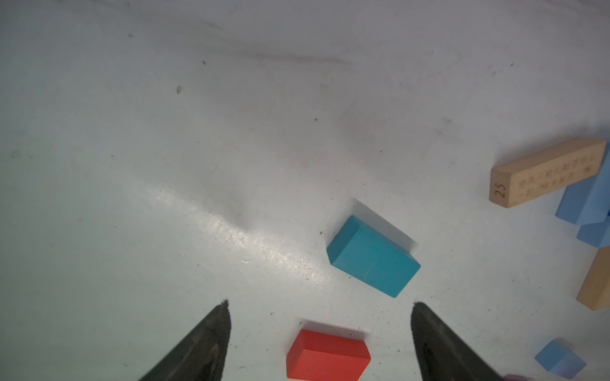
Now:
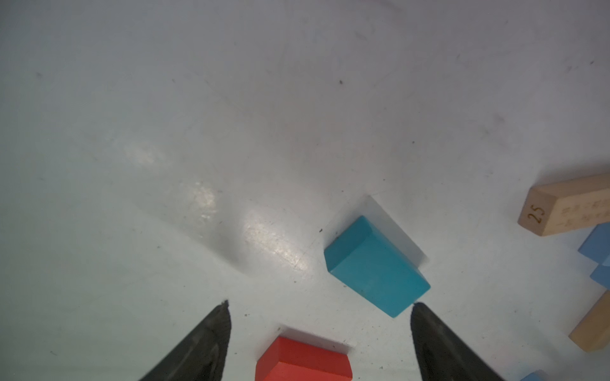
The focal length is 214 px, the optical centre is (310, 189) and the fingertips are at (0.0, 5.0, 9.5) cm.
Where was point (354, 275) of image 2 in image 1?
[353, 264]
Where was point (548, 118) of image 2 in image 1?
[488, 112]
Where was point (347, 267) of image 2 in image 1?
[347, 260]
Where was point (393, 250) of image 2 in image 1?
[382, 239]
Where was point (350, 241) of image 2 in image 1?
[345, 238]
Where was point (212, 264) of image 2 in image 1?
[239, 273]
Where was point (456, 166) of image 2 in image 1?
[420, 163]
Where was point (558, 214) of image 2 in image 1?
[516, 187]
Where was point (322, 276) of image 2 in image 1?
[329, 271]
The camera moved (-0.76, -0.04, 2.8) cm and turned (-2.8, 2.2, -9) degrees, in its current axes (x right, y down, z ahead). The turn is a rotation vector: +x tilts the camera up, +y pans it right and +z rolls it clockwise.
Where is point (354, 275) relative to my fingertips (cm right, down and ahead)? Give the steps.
In image 1: (353, 264)
Lens distortion: small
Without the rotation = (353, 264) rotated by (2.8, -2.2, 9) degrees = (333, 257)
Shift in x = 333 − 354 = -21 px
Pixels from centre = 333 − 310 = 23 px
Depth = (focal length × move right − pixels from centre × move ahead) / shift = (214 × (-0.76) − 23 × 2.8) / (-21) = (-162.64 − 64.4) / (-21) = -227.04 / (-21) = 10.8 cm
Right of the camera ≈ 2.2 cm
Down from the camera ≈ 4.0 cm
Offset = (right, down, depth) − fingertips = (2.2, 4.0, 10.8) − (0.0, 5.0, 9.5) = (2.2, -1.0, 1.3) cm
Would closing now pinch that exact spot? no
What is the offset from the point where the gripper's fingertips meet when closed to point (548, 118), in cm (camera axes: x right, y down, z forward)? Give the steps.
In image 1: (488, 112)
Lens distortion: small
Without the rotation = (488, 112) rotated by (2.8, -2.2, 9) degrees = (487, 131)
Shift in x = 487 − 548 = -61 px
Pixels from centre = 487 − 310 = 177 px
Depth = (focal length × move right − pixels from centre × move ahead) / shift = (214 × (-0.76) − 177 × 2.8) / (-61) = (-162.64 − 495.6) / (-61) = -658.24 / (-61) = 10.8 cm
Right of the camera ≈ 12.0 cm
Down from the camera ≈ -3.4 cm
Offset = (right, down, depth) − fingertips = (12.0, -3.4, 10.8) − (0.0, 5.0, 9.5) = (12.0, -8.4, 1.3) cm
Would closing now pinch that exact spot? no
